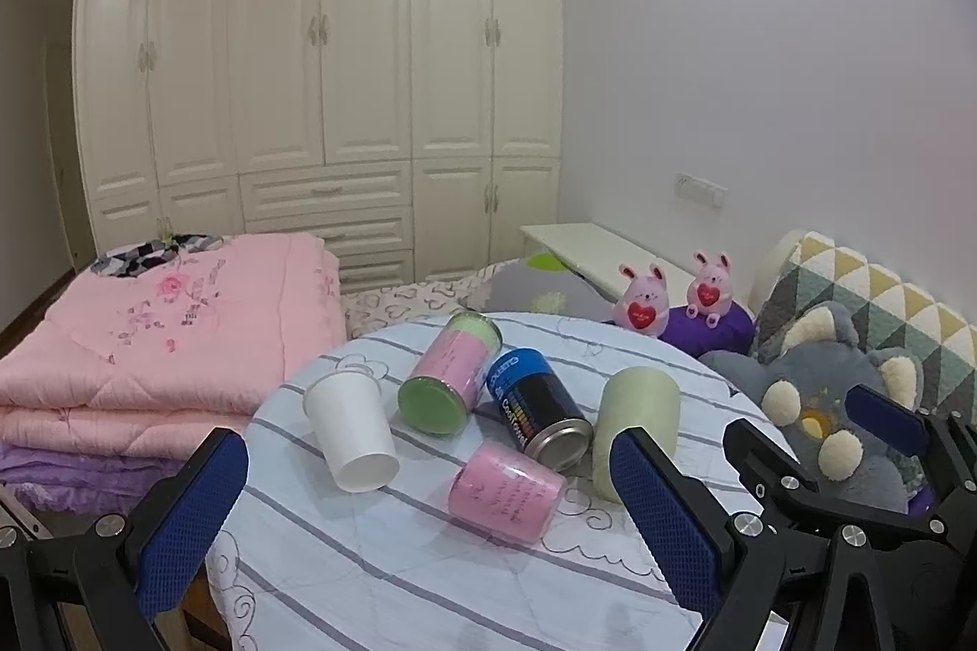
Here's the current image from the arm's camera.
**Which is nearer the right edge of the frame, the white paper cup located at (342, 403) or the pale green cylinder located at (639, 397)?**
the pale green cylinder

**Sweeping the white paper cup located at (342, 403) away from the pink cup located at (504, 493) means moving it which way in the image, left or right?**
left

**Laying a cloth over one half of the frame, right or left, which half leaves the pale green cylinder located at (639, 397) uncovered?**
left

